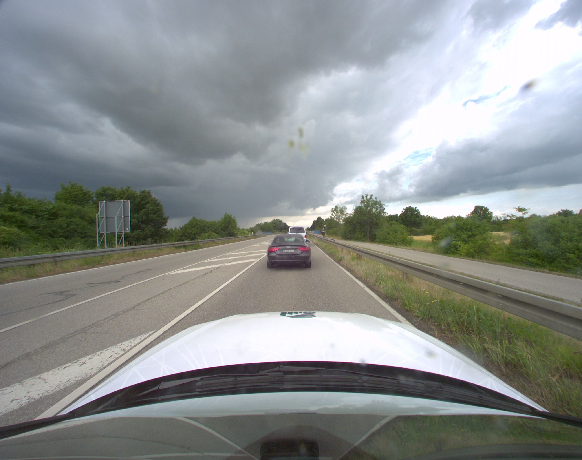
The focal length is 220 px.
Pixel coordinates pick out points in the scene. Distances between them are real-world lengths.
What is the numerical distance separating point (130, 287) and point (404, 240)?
2102cm

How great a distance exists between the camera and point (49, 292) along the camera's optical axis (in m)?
5.72

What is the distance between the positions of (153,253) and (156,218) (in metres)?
17.0

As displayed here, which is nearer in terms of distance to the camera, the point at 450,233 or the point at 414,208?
the point at 450,233

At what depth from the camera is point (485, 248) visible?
1159 cm

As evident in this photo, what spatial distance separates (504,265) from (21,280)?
1778cm

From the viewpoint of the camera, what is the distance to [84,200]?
82.2ft

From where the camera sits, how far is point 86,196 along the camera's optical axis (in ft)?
84.0

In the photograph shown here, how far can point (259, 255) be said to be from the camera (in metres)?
13.7

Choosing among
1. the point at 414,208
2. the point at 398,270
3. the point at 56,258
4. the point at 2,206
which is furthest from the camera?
the point at 414,208

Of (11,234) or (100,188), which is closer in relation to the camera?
(11,234)

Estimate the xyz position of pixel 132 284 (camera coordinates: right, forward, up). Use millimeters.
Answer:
(-4836, 6483, -1621)

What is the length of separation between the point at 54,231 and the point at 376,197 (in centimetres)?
3229

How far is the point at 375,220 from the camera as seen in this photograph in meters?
26.3

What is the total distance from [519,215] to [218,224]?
38.9m

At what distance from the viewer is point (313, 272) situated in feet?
25.7

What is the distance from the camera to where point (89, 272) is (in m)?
8.72

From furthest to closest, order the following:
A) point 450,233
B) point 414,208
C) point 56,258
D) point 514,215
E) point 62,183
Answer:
point 414,208 → point 62,183 → point 450,233 → point 514,215 → point 56,258

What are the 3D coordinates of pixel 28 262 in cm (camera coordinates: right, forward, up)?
(-968, 791, -121)

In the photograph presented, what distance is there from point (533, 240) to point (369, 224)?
66.3 feet

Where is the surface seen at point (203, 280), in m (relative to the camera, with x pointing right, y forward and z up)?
(-2.86, 6.78, -1.61)

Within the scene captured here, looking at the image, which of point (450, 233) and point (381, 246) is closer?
point (450, 233)

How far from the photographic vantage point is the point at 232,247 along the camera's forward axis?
68.3ft
